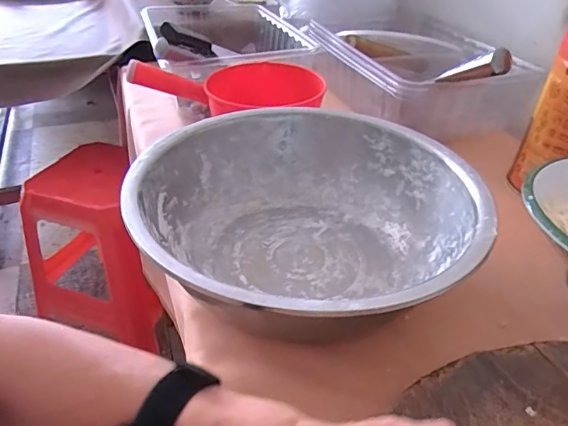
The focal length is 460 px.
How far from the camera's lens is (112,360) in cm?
25.1

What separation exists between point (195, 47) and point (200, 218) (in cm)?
32.9

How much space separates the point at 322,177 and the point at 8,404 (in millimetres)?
453

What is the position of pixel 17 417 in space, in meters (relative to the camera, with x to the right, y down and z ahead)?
(-0.142, 0.109, 0.240)

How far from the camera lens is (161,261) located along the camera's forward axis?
347mm

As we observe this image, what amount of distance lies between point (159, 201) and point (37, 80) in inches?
29.50

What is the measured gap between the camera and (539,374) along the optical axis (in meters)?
0.360

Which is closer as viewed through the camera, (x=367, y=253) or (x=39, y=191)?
(x=367, y=253)

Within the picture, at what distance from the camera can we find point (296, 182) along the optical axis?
613 mm

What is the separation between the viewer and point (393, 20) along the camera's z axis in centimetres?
103.1

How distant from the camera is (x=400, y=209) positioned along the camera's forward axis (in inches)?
22.04

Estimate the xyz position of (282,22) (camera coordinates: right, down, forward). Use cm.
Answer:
(-0.3, -39.2, 94.9)

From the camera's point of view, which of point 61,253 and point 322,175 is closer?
point 322,175

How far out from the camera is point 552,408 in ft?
1.105

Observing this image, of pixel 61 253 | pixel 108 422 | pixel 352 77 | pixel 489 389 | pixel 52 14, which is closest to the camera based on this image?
pixel 108 422

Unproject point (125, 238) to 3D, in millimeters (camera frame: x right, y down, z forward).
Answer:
(-367, 58, 1052)

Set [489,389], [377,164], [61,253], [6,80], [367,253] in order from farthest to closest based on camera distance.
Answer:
[61,253] > [6,80] > [377,164] > [367,253] > [489,389]

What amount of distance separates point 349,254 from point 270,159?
0.555ft

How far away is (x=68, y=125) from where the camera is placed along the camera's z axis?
2350mm

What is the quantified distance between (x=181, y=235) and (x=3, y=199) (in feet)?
3.994

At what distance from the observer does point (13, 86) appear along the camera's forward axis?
1009 millimetres

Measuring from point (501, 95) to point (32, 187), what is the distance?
3.207 ft
